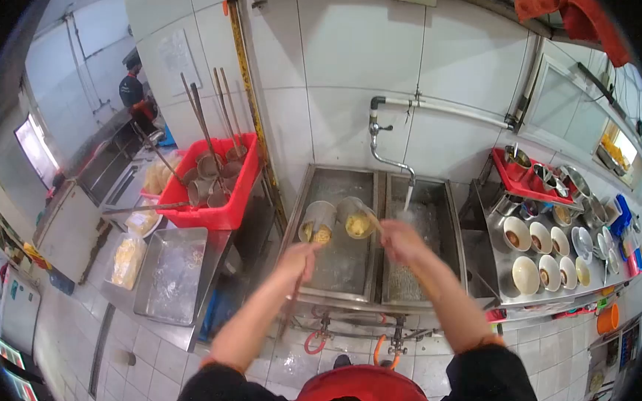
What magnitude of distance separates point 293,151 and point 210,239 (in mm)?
537

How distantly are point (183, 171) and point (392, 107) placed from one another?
2.899ft

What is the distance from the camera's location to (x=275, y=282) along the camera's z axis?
0.395 metres

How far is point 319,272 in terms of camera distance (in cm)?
76.9

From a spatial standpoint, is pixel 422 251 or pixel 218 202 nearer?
pixel 422 251

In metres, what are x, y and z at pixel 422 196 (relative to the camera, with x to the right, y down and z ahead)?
(0.450, -0.024, 0.948)

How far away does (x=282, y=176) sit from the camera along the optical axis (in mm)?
1147

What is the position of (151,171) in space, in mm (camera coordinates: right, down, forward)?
(-800, -151, 857)

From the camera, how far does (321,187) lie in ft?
3.288

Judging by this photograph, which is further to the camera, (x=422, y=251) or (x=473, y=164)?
(x=473, y=164)

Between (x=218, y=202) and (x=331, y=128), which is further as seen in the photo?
(x=331, y=128)

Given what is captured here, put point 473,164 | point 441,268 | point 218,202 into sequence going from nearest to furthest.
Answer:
point 441,268 → point 218,202 → point 473,164

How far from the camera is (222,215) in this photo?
28.36 inches

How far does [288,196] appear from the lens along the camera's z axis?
1.216 m

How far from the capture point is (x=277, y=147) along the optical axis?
1017mm

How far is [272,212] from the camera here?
1.195m

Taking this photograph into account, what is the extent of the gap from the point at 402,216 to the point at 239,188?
25.20 inches

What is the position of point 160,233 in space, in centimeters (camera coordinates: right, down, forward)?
(-66.8, 12.8, 77.4)

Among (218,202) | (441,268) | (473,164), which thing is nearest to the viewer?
(441,268)

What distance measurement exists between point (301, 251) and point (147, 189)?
37.00 inches

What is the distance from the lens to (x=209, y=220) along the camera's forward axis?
0.703m

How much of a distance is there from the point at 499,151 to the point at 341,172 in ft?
2.351

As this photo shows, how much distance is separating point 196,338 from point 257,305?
16.56 inches
